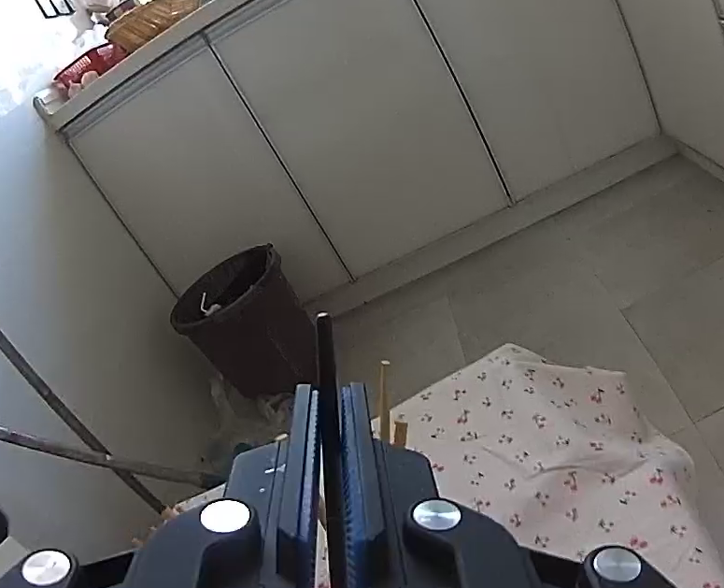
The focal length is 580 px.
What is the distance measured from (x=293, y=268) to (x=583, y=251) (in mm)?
648

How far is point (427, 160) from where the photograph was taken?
1.201 meters

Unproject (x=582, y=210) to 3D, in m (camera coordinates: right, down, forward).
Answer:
(0.518, -0.189, 1.272)

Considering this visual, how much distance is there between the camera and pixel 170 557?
0.070 m

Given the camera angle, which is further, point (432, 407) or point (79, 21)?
point (79, 21)

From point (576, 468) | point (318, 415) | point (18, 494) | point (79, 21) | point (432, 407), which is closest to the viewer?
point (318, 415)

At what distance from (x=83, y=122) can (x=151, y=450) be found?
2.346 ft

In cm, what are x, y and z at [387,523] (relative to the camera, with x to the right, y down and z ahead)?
(0.4, 3.5, 8.3)

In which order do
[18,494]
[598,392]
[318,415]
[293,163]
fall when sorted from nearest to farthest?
[318,415]
[598,392]
[18,494]
[293,163]

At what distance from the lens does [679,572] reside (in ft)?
1.109

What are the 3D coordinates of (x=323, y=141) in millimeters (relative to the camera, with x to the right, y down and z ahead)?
(-78, -316, 1169)

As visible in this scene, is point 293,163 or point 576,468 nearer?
point 576,468

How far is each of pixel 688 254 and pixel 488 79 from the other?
534 millimetres

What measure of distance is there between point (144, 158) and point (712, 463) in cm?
120.0

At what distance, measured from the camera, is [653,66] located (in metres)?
1.031

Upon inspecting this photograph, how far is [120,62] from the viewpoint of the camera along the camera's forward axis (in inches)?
41.41

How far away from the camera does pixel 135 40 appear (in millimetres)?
1126

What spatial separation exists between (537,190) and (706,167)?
1.335ft

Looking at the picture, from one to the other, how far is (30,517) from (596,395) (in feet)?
2.487

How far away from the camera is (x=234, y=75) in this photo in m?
1.091

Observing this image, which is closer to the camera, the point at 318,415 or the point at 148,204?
the point at 318,415

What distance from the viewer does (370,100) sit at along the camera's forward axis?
1129 millimetres

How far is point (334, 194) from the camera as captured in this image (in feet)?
4.048
